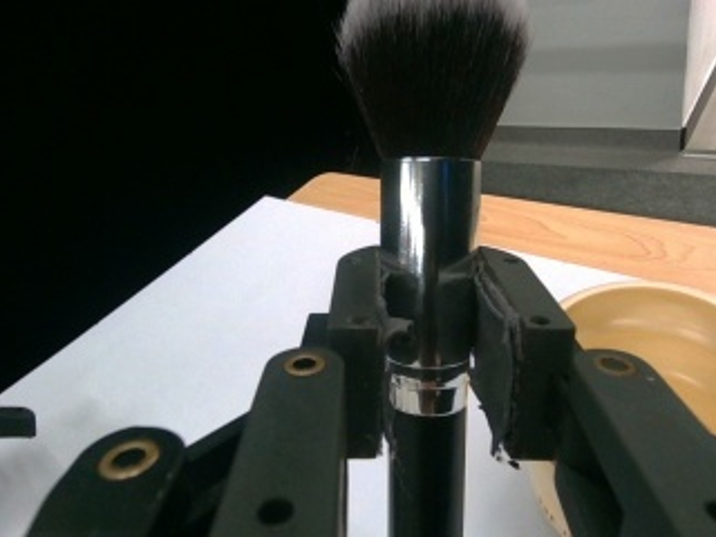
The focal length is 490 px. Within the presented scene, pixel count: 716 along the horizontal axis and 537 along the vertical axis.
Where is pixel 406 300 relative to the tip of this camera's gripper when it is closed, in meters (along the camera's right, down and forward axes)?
(-0.005, 0.000, -0.018)

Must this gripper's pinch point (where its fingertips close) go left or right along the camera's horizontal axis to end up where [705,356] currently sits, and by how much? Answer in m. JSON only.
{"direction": "right", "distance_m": 0.141}

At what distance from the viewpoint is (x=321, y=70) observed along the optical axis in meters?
1.42

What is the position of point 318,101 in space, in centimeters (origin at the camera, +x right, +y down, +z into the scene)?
(-11.4, -49.5, 145.0)

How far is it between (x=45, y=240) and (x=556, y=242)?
3.167ft

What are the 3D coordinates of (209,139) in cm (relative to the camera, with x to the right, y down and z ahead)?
(-36.3, -31.6, 121.1)

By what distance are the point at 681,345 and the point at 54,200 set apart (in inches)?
42.47

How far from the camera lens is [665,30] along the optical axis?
134.7 cm

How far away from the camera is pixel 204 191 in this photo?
4.026ft

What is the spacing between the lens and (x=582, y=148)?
1.69 meters

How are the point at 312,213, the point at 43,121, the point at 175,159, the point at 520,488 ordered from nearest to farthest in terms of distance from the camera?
1. the point at 520,488
2. the point at 312,213
3. the point at 43,121
4. the point at 175,159

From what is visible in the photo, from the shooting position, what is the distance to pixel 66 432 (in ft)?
1.34

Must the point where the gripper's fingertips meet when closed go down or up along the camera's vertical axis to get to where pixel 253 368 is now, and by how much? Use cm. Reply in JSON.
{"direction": "down", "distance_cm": 7.4}

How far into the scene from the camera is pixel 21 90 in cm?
90.8

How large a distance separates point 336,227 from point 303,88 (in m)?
0.99

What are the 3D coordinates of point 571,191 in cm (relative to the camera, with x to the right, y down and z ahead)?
(68.9, -24.9, 153.0)

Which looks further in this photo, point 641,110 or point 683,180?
point 641,110

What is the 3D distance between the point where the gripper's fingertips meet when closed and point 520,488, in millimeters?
197

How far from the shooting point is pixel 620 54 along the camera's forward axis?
1458 millimetres

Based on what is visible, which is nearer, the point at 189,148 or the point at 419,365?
the point at 419,365

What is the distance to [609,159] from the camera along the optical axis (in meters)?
1.59

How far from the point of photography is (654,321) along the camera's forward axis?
0.22 metres

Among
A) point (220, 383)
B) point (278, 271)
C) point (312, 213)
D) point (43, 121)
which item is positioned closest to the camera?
point (220, 383)

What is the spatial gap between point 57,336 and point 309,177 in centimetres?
77.8

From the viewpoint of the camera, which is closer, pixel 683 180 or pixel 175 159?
pixel 175 159

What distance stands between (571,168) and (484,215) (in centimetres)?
131.0

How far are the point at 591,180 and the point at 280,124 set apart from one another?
994mm
